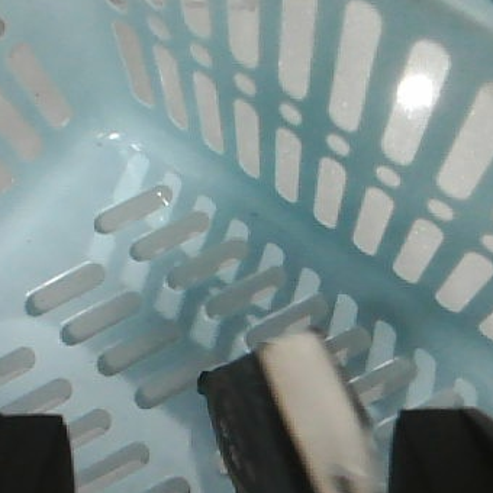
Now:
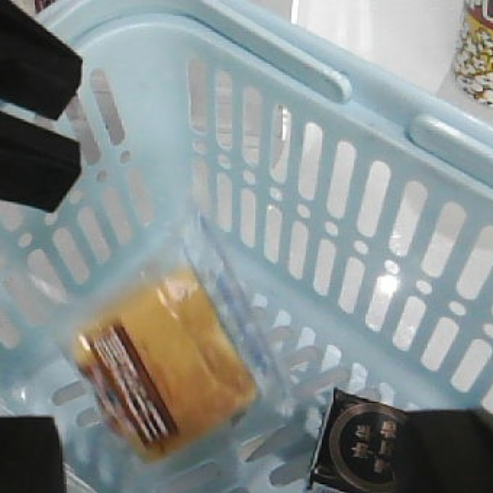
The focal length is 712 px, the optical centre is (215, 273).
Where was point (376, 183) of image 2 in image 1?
[420, 79]
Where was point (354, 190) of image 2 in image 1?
[377, 89]
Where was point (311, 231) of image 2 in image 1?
[304, 144]
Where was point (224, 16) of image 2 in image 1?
out of view
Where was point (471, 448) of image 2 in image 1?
on the gripper
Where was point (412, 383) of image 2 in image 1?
[463, 349]
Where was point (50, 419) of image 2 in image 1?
on the gripper
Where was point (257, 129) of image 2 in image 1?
out of view
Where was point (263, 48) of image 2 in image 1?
out of view
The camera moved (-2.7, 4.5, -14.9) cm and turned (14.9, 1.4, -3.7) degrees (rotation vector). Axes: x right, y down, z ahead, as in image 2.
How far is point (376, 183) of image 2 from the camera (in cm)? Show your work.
In image 1: (420, 79)
Lens distortion: small
Corrected for the turn = (420, 79) rotated by (-14.9, -1.4, 3.7) degrees = (401, 282)
Parallax in y = 282 - 183 = 99 px
Pixels from centre = 282 - 273 = 9 px
Depth = (focal length · move down - pixels from centre · move ahead) / parallax = (712 · 4.5 - 9 · (-14.9)) / 99 = (3204 - (-134.1)) / 99 = 3338.1 / 99 = 33.7 cm
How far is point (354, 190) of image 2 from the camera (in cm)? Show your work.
In image 1: (377, 89)
Lens distortion: small
Corrected for the turn = (377, 89) rotated by (-14.9, -1.4, 3.7) degrees = (359, 288)
Parallax in y = 288 - 190 = 98 px
Pixels from centre = 288 - 273 = 15 px
Depth = (focal length · move down - pixels from centre · move ahead) / parallax = (712 · 4.5 - 15 · (-14.9)) / 98 = (3204 - (-223.5)) / 98 = 3427.5 / 98 = 35.0 cm
